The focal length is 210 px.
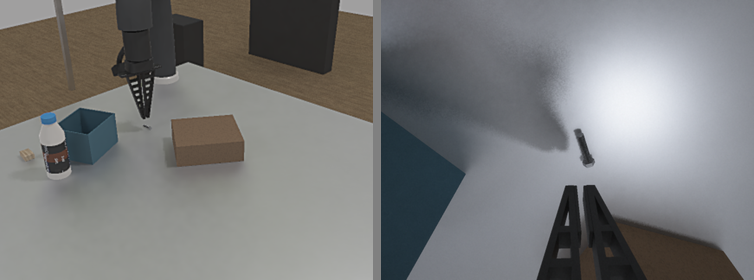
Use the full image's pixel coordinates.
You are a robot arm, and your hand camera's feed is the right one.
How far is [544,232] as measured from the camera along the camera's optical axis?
19.5 centimetres

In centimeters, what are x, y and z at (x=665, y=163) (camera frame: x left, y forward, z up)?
(-7.6, 15.9, -1.8)

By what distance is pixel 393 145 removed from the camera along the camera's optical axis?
121 mm

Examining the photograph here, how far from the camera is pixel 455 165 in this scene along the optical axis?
0.150m

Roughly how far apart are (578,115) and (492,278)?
0.220 m

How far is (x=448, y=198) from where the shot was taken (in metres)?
0.131

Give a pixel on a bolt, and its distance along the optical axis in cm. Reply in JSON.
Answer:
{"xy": [585, 151], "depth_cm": 14.2}

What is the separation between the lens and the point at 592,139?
144 mm

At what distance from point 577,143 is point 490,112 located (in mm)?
61

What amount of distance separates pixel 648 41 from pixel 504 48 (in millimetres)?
79

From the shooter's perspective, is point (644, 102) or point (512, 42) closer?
point (512, 42)

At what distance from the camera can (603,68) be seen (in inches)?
4.70

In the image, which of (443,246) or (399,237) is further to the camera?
(443,246)

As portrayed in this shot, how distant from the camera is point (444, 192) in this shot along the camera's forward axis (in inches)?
5.16

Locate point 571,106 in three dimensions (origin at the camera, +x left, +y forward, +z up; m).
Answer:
(-0.002, 0.131, 0.021)

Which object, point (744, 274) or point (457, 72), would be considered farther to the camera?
point (744, 274)

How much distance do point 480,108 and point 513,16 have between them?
0.184 ft

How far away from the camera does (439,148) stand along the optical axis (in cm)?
14.2
